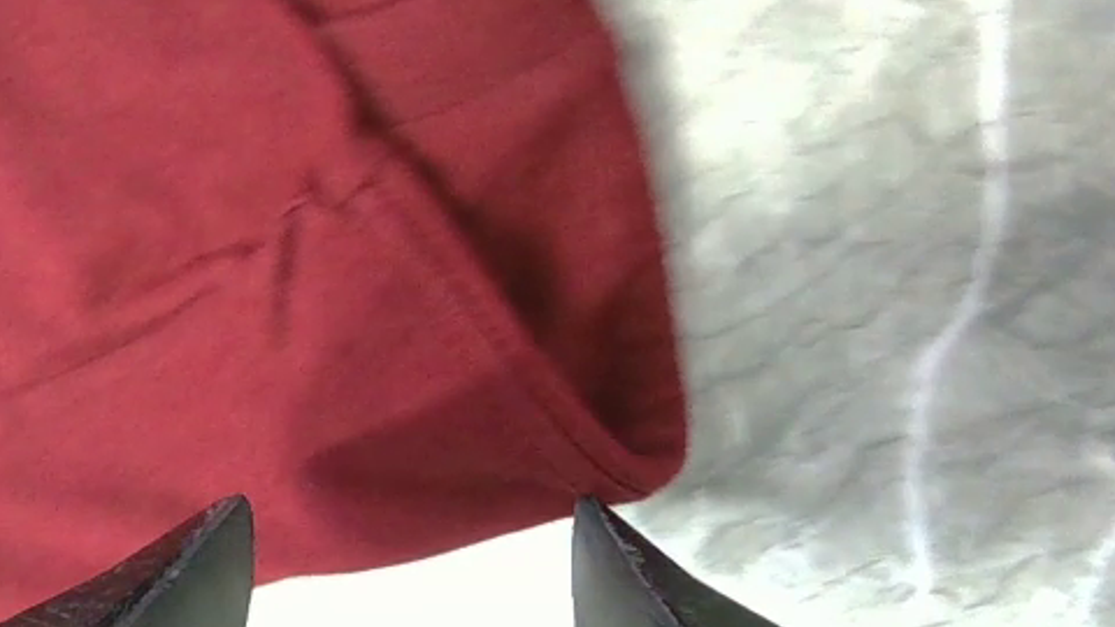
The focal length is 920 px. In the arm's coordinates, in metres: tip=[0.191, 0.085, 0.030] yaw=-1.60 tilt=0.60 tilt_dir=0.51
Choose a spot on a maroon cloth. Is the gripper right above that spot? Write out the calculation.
Maroon cloth: pixel (121, 191)
Where the gripper would land: (450, 476)
Offset right in the picture ~ -0.066 m
Offset up in the picture ~ 0.048 m
Picture right, in the arm's axes = (cos(yaw), sin(yaw)) = (cos(-1.60), sin(-1.60)) = (-0.029, -1.000)
Picture up, in the arm's axes = (-sin(yaw), cos(yaw)) = (1.000, -0.029)
Move = offset right * picture right + offset up * picture up = -0.066 * (-0.029, -1.000) + 0.048 * (1.000, -0.029) = (0.050, 0.065) m
Target = tip + move = (0.191, 0.085) + (0.050, 0.065) = (0.241, 0.150) m
Distance to move = sqrt(0.050**2 + 0.065**2) = 0.082 m
Lined up (within 0.02 m)? 0.082 >= 0.02, so no
